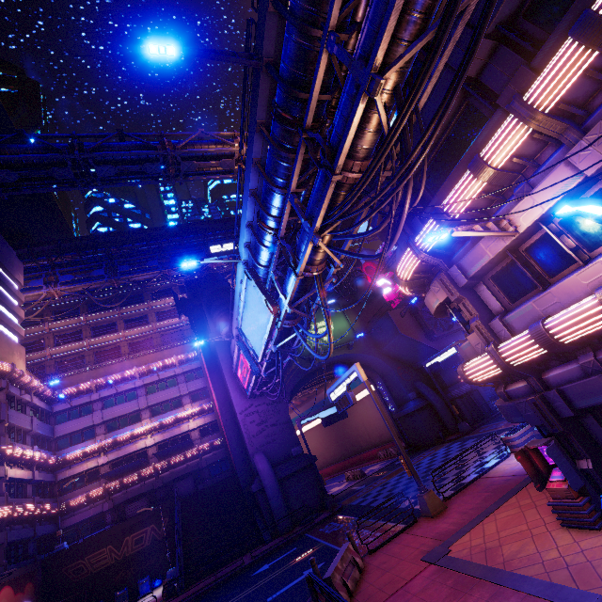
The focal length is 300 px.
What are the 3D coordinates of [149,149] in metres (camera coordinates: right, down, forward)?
(-9.81, -9.81, 19.44)

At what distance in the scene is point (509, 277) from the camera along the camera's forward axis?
9.87 metres

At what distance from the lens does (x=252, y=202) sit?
47.0ft

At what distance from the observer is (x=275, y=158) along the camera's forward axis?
1130 centimetres

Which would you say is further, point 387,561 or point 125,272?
point 125,272

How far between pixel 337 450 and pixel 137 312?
4069cm

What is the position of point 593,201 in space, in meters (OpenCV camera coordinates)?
(5.30, -1.80, 5.46)

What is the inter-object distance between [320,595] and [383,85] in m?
16.0

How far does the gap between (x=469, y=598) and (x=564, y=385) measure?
603cm

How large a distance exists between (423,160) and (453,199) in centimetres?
252

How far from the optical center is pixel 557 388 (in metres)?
8.73

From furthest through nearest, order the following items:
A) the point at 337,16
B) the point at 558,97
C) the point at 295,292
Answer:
the point at 295,292, the point at 337,16, the point at 558,97

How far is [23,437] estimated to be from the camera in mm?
30000

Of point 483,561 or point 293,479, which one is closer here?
point 483,561

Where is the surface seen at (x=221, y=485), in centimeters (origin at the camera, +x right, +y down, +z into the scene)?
(-836, 1943, 3164)

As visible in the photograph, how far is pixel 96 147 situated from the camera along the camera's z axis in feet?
60.0

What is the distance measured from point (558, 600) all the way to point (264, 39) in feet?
50.8

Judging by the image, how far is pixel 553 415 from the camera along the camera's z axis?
8648 mm

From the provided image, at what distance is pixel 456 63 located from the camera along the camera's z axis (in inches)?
352

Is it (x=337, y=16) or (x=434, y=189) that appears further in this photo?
(x=434, y=189)

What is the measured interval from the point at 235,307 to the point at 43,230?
7551 centimetres

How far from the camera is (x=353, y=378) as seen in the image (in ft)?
54.9

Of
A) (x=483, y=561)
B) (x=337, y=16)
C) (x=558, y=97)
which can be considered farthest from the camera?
(x=483, y=561)
